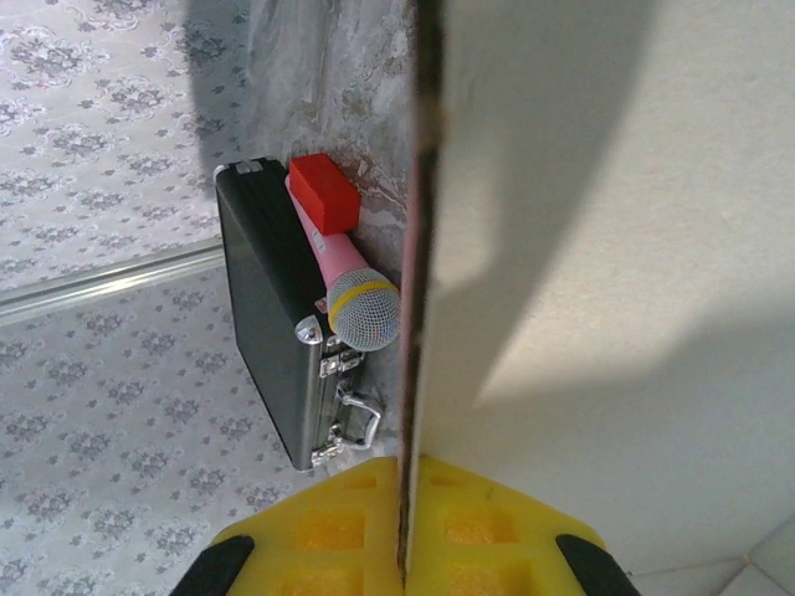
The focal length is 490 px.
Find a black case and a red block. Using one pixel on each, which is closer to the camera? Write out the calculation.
Black case: at (302, 369), depth ≈ 38.6 cm
Red block: at (329, 199), depth ≈ 33.9 cm
Comparison: 33.9 < 38.6
Closer: red block
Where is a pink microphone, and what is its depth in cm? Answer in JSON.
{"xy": [363, 298], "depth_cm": 31.1}
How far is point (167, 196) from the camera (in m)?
0.671
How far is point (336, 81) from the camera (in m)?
0.326
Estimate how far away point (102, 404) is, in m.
0.726
